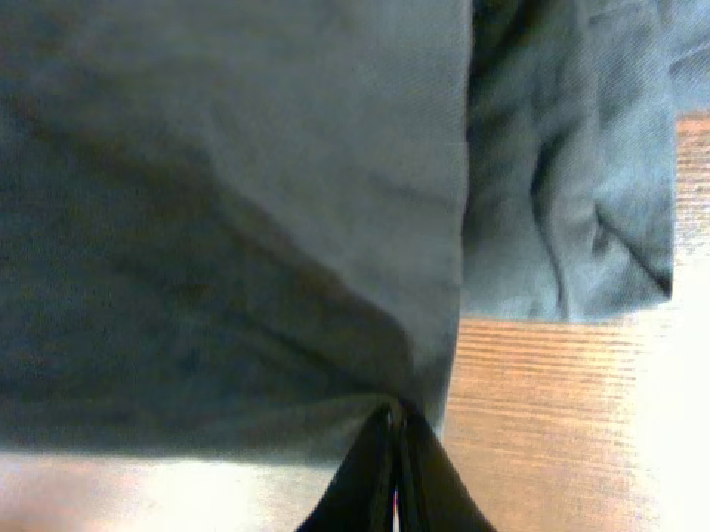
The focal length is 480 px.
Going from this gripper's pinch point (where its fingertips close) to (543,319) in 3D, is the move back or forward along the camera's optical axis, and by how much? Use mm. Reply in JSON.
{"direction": "forward", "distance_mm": 18}

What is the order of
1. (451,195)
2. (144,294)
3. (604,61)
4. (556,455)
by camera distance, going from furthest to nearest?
(144,294) → (556,455) → (451,195) → (604,61)

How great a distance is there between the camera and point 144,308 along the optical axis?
6.02 inches

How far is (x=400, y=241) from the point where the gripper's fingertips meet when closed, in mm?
46

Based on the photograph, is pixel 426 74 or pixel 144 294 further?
pixel 144 294

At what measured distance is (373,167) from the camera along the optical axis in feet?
0.369

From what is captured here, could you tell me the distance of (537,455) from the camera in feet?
0.434

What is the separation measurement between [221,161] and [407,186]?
49 mm

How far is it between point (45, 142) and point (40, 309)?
0.057 m

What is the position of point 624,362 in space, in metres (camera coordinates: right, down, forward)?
(0.066, 0.024, 0.111)

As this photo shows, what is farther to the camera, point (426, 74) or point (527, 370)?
point (527, 370)

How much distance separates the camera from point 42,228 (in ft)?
0.513

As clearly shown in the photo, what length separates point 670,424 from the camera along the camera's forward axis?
113 millimetres

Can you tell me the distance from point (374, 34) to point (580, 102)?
0.045 metres

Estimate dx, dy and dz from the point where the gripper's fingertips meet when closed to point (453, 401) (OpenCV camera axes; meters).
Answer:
(0.021, 0.005, 0.042)

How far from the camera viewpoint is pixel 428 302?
0.120m

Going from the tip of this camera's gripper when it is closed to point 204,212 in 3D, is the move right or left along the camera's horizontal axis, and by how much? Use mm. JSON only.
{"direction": "left", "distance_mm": 48}

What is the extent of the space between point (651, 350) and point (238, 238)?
10.7 centimetres

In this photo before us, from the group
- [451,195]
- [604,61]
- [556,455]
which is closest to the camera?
[604,61]

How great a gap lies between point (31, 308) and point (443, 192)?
0.143 metres

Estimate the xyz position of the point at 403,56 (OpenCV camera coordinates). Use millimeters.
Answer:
(10, -45, 102)

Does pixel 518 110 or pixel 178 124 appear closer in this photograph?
pixel 518 110

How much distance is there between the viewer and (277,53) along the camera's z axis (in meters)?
0.111

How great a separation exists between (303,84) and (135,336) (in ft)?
0.318

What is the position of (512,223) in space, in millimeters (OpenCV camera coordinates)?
(35, -9, 104)

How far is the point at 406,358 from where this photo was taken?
125 millimetres

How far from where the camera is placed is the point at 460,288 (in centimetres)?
11.6
